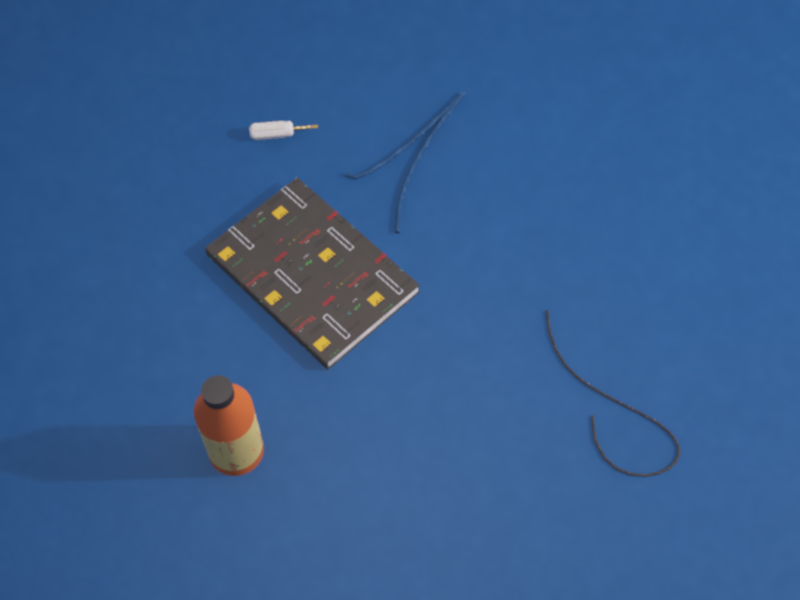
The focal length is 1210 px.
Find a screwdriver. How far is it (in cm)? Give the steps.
Position in the image: (274, 130)
Edge pixels: (250, 132), (317, 126)
Size in the image = √((317 - 250)² + (132 - 126)²) = 67 px
Real size ≈ 8.2 cm
Depth = focal length × real size / size in the image = 1210 × 8.2 / 67 = 148.1 cm
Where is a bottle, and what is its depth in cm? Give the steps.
Position in the image: (228, 426)
Edge pixels: (200, 434), (255, 416)
Size in the image = √((255 - 200)² + (434 - 416)²) = 58 px
Real size ≈ 5.6 cm
Depth = focal length × real size / size in the image = 1210 × 5.6 / 58 = 116.8 cm
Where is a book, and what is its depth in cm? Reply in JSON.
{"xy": [312, 272], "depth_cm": 136.0}
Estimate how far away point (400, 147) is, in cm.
145.9
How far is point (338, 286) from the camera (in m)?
1.35
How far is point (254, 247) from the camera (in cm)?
137.7
